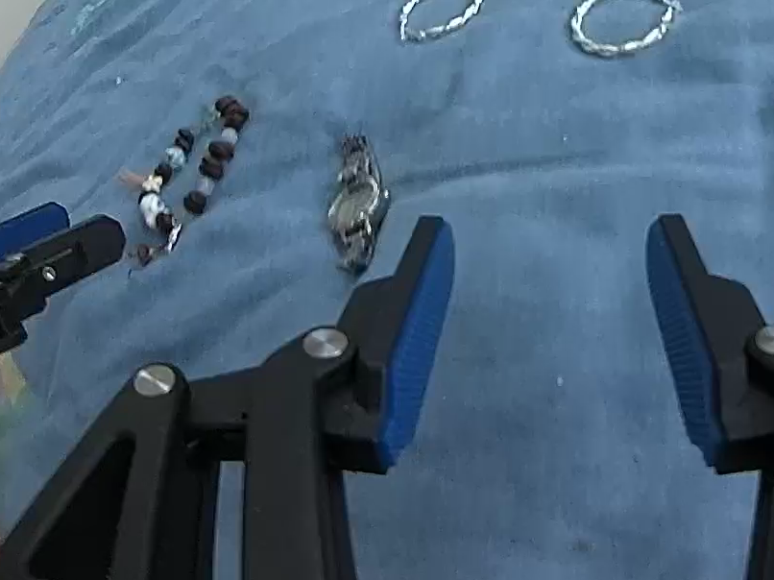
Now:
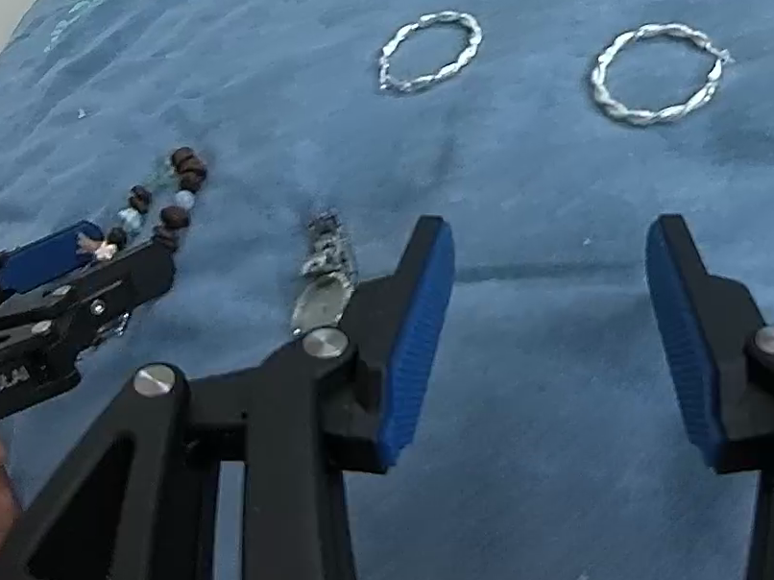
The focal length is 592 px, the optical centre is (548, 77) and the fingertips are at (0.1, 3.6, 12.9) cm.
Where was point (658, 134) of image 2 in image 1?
[621, 63]
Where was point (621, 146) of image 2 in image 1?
[593, 72]
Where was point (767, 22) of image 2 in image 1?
out of view
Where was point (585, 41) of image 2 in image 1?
out of view
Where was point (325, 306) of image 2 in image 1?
[356, 204]
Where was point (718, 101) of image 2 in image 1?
[668, 38]
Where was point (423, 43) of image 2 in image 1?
[435, 3]
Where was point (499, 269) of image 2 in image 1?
[498, 164]
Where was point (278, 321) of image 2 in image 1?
[314, 221]
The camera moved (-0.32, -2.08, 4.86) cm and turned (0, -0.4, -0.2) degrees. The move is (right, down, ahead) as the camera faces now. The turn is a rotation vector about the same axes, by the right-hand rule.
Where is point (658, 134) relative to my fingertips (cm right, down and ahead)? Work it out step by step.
In image 1: (621, 63)
Lens distortion: small
Corrected for the turn = (621, 63) rotated by (0, 0.4, 0.2) degrees = (625, 63)
Disparity in y = 63 - 134 = -71 px
Pixels from centre = 63 - 77 = -14 px
Depth = (focal length * move down - pixels from centre * move ahead) / disparity = (592 * (-2.08) - (-14) * 4.86) / (-71) = (-1231.36 - (-68.04)) / (-71) = -1163.32 / (-71) = 16.4 cm
Right of the camera = (x - centre x) * depth / focal length = (658 - 548) * 16.4 / 592 = 3.0 cm
Down from the camera = (y - centre y) * depth / focal length = (134 - 77) * 16.4 / 592 = 1.6 cm
From the fingertips = (right, down, depth) - fingertips = (3.0, 1.6, 16.4) - (0.1, 3.6, 12.9) = (2.9, -2.0, 3.5) cm
If I closed now, would that point be between the fingertips? no
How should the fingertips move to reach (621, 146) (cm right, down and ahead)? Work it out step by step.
In image 1: (593, 72)
Lens distortion: small
Corrected for the turn = (593, 72) rotated by (0, 0.4, 0.2) degrees = (597, 72)
Disparity in y = 72 - 146 = -74 px
Pixels from centre = 72 - 77 = -5 px
Depth = (focal length * move down - pixels from centre * move ahead) / disparity = (592 * (-2.08) - (-5) * 4.86) / (-74) = (-1231.36 - (-24.3)) / (-74) = -1207.06 / (-74) = 16.3 cm
Right of the camera = (x - centre x) * depth / focal length = (621 - 548) * 16.3 / 592 = 2.0 cm
Down from the camera = (y - centre y) * depth / focal length = (146 - 77) * 16.3 / 592 = 1.9 cm
From the fingertips = (right, down, depth) - fingertips = (2.0, 1.9, 16.3) - (0.1, 3.6, 12.9) = (1.9, -1.7, 3.4) cm
If I closed now, would that point be between the fingertips? no
